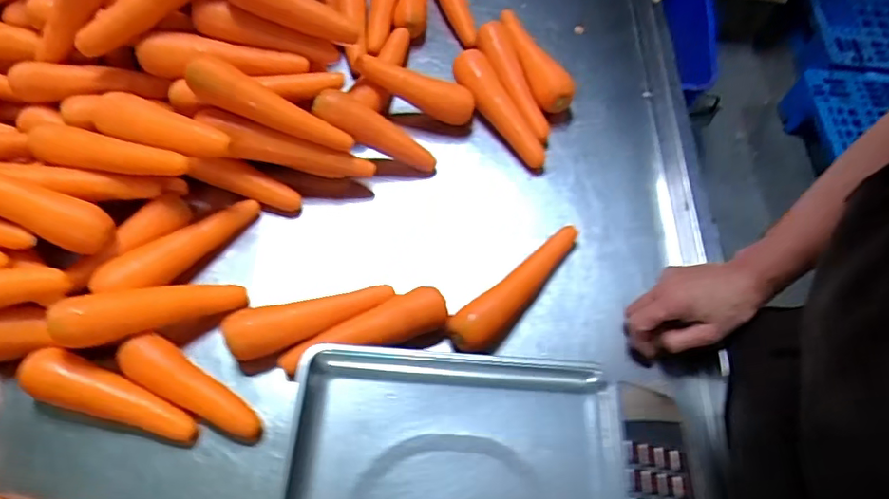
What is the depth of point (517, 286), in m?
0.540
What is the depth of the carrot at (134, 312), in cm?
49.8
